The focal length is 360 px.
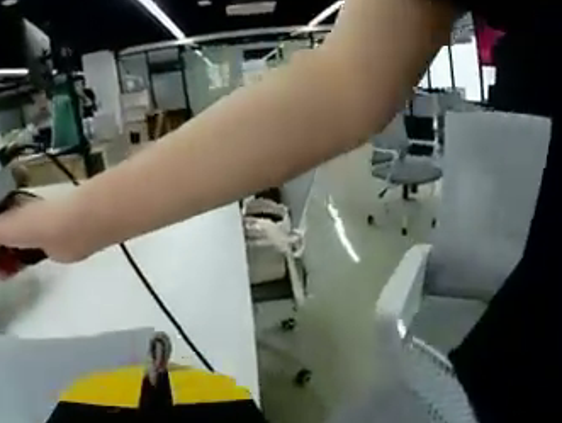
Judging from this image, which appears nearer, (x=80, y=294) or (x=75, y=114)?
(x=80, y=294)

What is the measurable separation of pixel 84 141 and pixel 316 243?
1.730 meters

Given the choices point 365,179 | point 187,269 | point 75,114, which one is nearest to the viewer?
point 187,269

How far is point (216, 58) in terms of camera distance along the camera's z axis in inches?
215.55

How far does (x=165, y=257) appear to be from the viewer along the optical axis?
72.3 cm

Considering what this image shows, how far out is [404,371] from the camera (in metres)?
0.201

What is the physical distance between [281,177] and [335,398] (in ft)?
4.312

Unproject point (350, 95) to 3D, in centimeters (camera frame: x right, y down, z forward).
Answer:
(5.1, -7.7, 23.8)

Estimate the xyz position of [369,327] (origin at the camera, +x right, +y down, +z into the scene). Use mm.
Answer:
(474, 567, 1727)

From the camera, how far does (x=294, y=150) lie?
24.4 centimetres

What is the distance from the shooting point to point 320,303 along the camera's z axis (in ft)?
6.371

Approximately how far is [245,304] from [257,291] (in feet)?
1.875

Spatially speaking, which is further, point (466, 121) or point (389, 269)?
point (389, 269)

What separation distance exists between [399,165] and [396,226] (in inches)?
19.30

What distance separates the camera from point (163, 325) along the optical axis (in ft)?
1.645

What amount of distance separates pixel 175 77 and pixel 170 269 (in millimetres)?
5535

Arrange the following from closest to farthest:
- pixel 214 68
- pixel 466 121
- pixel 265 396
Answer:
pixel 466 121 < pixel 265 396 < pixel 214 68

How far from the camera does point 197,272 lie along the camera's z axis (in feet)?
2.158

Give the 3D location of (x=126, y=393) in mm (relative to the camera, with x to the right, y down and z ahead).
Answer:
(-39, 50, 82)

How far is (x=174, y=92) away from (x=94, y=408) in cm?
606.2

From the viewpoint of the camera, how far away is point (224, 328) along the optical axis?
501mm

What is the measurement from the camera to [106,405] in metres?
0.075

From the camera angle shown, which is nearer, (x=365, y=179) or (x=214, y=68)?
(x=365, y=179)
